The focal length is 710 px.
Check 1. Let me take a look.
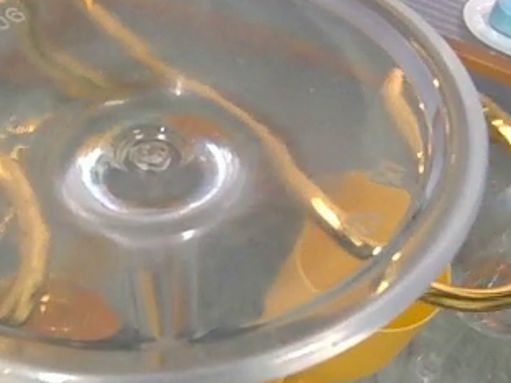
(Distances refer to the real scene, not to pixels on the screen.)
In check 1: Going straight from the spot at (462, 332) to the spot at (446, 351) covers 2.4 centimeters.
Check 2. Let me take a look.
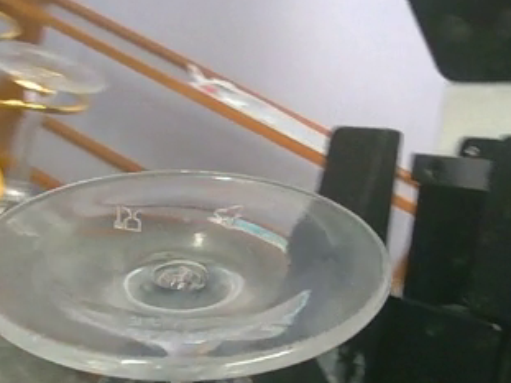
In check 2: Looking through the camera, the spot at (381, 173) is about 20.9 centimeters away.
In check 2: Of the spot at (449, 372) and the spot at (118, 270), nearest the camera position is the spot at (118, 270).
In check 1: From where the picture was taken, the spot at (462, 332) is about 51.7 centimeters away.
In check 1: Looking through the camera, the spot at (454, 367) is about 49.5 centimeters away.
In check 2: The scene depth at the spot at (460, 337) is 19.7 centimeters.
